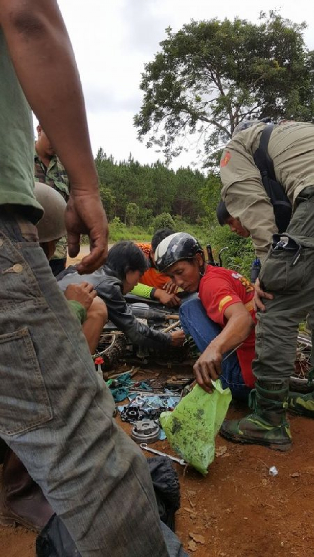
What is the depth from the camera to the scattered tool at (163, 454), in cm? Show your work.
Edge pixels: (139, 445), (186, 465)
Real size across the line of sight ≈ 33.0 cm
Size in the image = √((186 - 139)² + (465 - 445)²) = 51 px
Focal length ≈ 410 px
Distance from the camera = focal length · real size / size in the image = 410 · 33.0 / 51 = 265.3 cm
